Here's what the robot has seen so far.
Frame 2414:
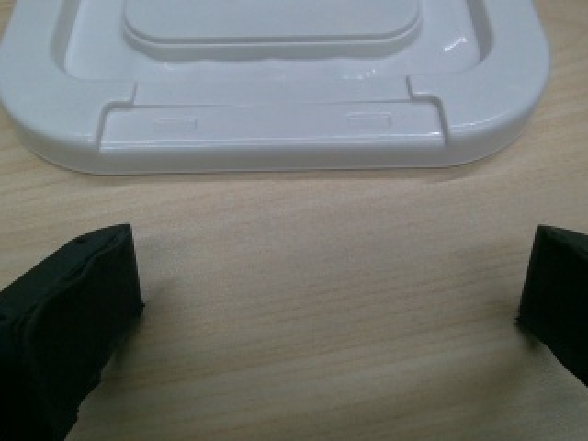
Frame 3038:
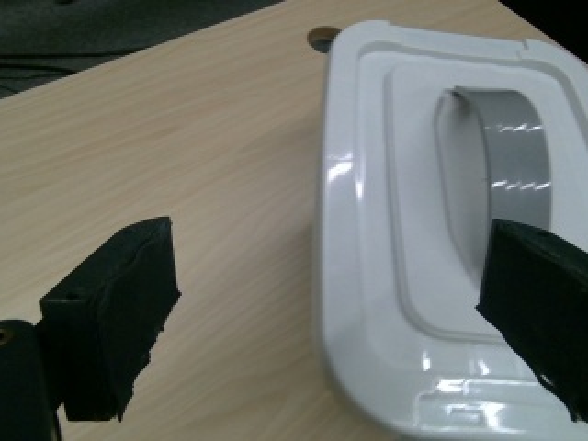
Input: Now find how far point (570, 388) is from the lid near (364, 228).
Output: About 0.121 meters.
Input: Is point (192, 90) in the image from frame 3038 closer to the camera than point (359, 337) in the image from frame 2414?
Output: Nope.
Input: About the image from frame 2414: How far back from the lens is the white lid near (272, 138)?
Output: About 0.109 meters.
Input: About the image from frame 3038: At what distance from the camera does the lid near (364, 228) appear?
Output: About 0.188 meters.
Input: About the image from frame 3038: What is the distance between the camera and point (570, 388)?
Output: About 0.070 meters.
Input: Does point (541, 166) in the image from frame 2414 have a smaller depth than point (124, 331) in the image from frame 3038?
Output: Nope.
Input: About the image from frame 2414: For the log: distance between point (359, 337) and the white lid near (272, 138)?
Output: About 0.056 meters.
